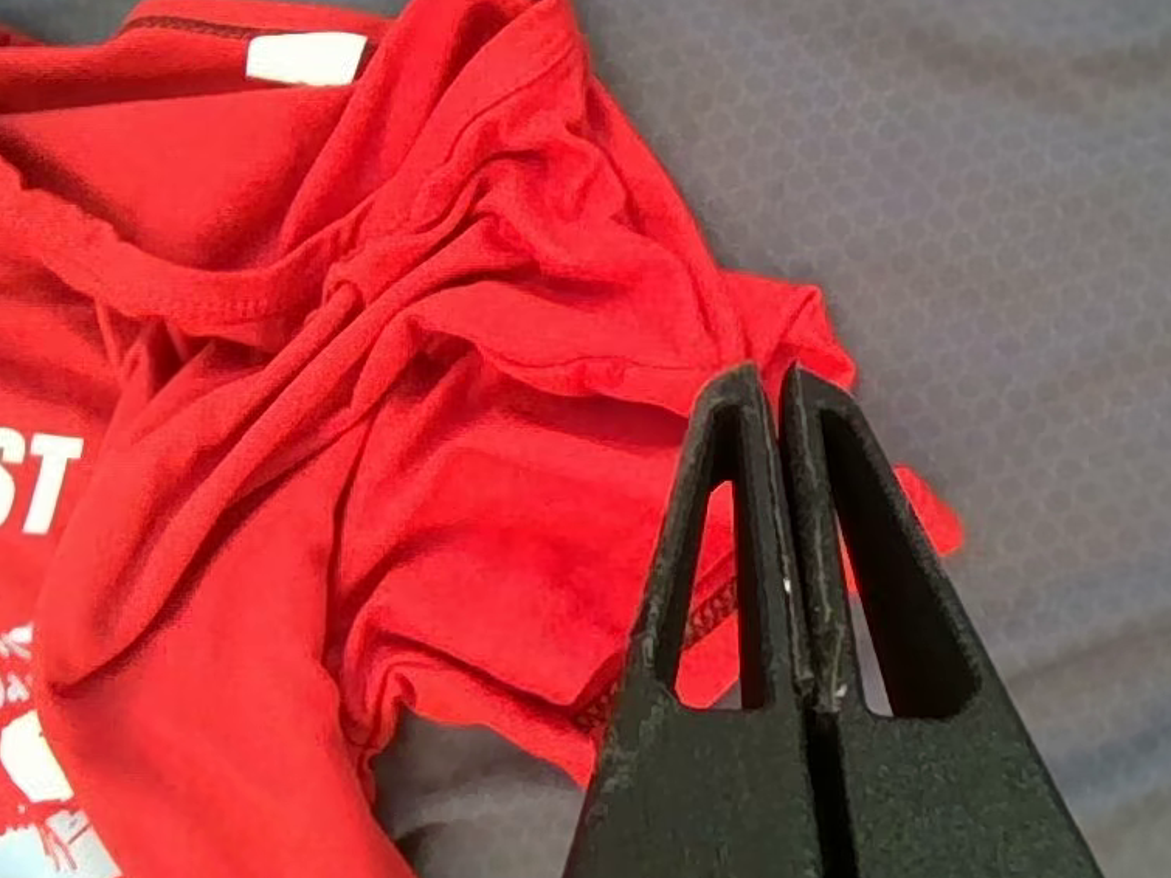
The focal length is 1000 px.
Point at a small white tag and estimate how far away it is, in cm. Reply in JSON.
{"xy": [298, 56], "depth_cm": 26.7}
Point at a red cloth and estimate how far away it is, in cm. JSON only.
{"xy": [320, 328], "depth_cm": 25.6}
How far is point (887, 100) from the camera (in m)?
0.27
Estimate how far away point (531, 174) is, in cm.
26.2
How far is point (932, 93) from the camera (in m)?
0.27
